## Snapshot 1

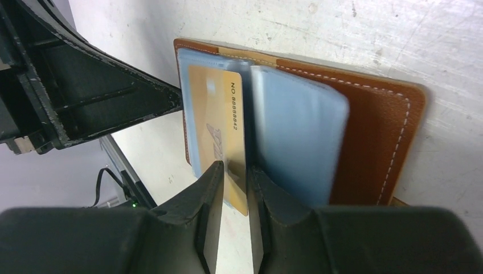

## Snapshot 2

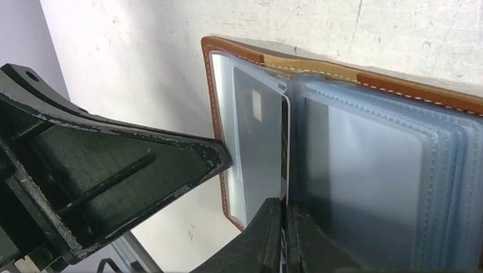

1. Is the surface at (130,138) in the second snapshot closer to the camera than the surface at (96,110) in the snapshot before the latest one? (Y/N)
N
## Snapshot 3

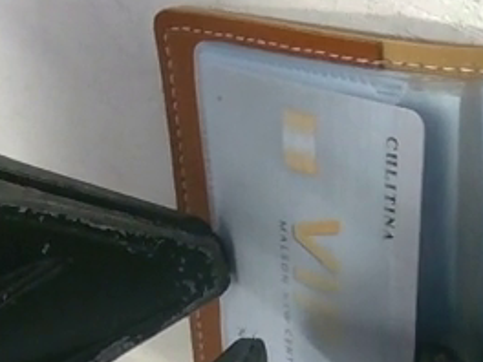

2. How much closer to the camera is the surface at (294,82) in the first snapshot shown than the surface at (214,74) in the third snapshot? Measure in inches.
2.3
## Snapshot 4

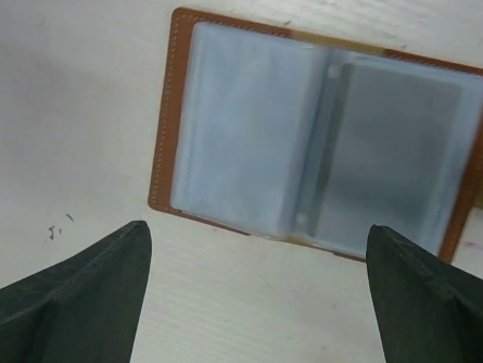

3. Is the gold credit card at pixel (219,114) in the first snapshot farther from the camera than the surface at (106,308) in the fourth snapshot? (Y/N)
Y
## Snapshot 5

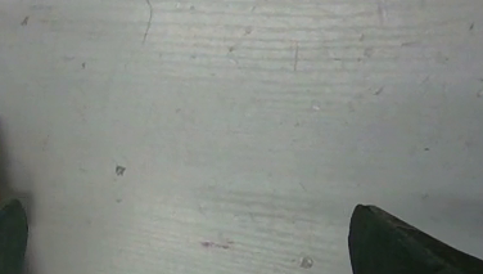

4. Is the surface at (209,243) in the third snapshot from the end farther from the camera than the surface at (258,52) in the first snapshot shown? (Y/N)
Y
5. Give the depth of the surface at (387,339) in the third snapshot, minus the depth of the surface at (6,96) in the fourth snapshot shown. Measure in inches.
-4.7
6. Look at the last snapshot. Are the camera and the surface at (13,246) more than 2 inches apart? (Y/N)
Y
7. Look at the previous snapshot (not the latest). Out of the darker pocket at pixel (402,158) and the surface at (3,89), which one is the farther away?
surface at (3,89)
